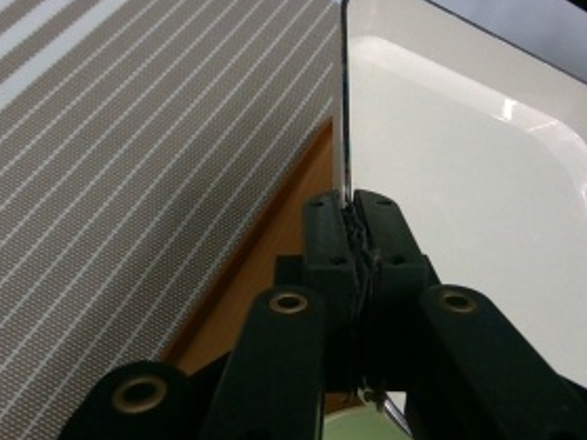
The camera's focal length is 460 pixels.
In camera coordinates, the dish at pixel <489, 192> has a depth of 0.166 metres.
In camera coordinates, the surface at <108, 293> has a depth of 0.215 metres.
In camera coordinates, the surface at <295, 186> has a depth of 0.251 metres.
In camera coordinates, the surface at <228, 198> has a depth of 0.245 metres.
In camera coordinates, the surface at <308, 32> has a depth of 0.300 metres.
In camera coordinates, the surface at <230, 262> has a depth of 0.224 metres.
